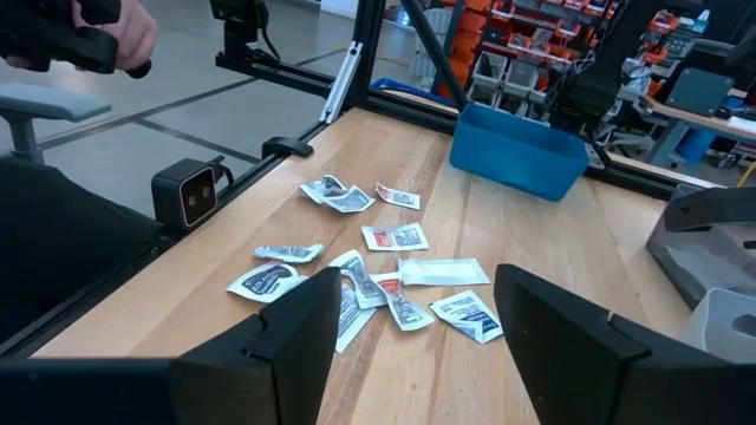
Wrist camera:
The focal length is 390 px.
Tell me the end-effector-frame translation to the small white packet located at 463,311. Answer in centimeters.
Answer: The hand-frame displacement from the fingertips to the small white packet located at 463,311 is 5.7 cm right, 13.3 cm down and 17.4 cm forward.
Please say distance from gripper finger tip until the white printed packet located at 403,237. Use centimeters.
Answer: That's about 27.9 cm.
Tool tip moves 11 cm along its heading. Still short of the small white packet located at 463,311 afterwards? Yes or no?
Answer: yes
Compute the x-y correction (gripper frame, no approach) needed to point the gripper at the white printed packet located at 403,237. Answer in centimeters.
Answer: Move the gripper 1.1 cm right and 10.5 cm down.
